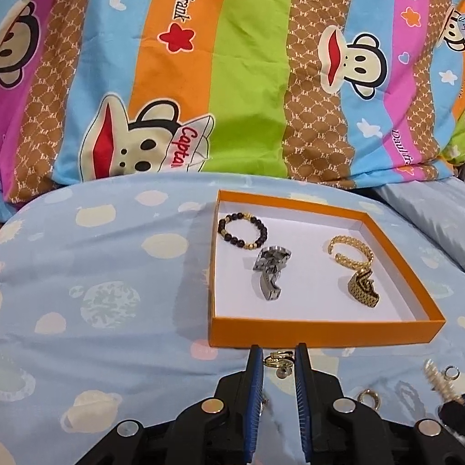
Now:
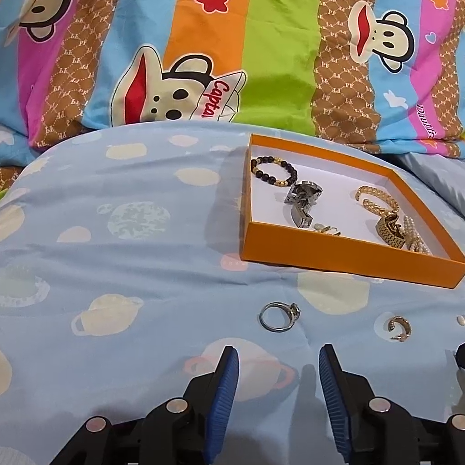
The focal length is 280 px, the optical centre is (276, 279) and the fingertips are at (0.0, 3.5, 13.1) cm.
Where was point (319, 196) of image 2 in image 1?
[288, 259]
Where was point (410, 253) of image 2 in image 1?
[381, 323]
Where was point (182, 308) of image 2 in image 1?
[158, 403]
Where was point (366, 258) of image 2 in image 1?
[334, 334]
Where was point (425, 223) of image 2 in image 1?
[399, 273]
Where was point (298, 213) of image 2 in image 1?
[266, 284]
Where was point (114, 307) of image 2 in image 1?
[96, 404]
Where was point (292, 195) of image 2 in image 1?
[261, 260]
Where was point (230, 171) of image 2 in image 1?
[198, 235]
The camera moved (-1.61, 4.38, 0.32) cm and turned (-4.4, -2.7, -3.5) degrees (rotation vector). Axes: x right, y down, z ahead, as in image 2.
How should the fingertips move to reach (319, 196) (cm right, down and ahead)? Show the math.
In image 1: (288, 259)
Lens distortion: too large to triangulate
Estimated depth ~ 27.2 cm
Right of the camera ~ 4.4 cm
Down from the camera ~ -8.4 cm
From the fingertips = (right, down, depth) - fingertips = (4.4, -8.4, 27.2) - (0.0, 3.5, 13.1) = (4.4, -11.9, 14.1) cm
Between the fingers? no
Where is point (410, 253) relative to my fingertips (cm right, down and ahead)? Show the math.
In image 1: (381, 323)
Lens distortion: too large to triangulate
Estimated depth ~ 19.9 cm
Right of the camera ~ 10.3 cm
Down from the camera ~ -2.0 cm
From the fingertips = (right, down, depth) - fingertips = (10.3, -2.0, 19.9) - (0.0, 3.5, 13.1) = (10.3, -5.5, 6.8) cm
Between the fingers? no
